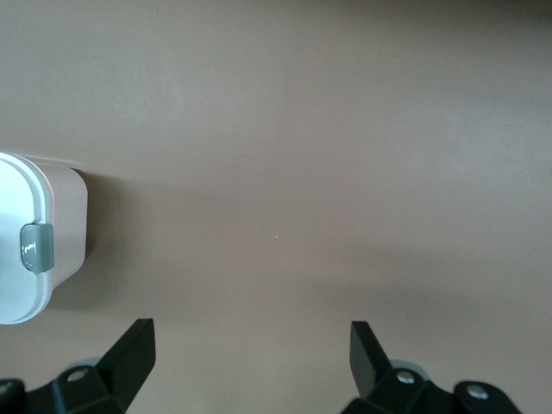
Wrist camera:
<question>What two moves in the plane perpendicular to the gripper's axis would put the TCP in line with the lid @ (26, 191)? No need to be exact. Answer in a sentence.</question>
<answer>To center the lid on the tool axis, the gripper moves 32 centimeters to the left and 5 centimeters up.</answer>
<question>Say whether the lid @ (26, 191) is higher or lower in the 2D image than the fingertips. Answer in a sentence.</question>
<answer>In the 2D image, the lid @ (26, 191) appears higher than the fingertips.</answer>
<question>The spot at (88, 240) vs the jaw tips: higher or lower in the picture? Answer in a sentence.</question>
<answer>In the picture, the spot at (88, 240) appears higher than the jaw tips.</answer>
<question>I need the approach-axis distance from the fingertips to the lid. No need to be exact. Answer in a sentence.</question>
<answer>To be level with the lid, the gripper must still advance 28 centimeters.</answer>
